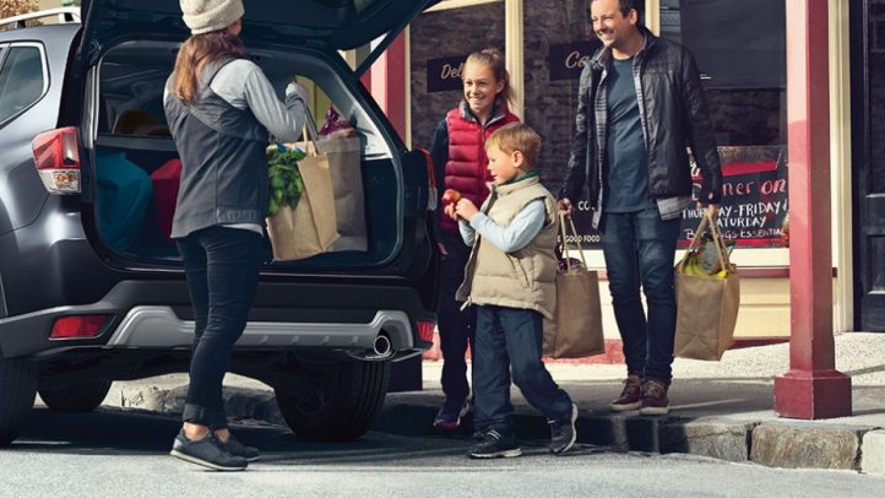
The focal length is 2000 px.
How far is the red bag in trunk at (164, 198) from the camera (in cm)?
829.7
